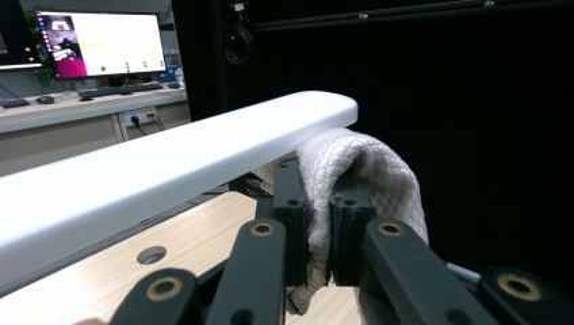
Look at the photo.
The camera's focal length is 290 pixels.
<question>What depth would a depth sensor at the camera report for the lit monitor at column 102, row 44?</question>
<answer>171.7cm</answer>
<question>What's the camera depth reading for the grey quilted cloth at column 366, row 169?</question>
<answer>9.7cm</answer>
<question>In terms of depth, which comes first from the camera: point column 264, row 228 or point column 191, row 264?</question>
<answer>point column 264, row 228</answer>
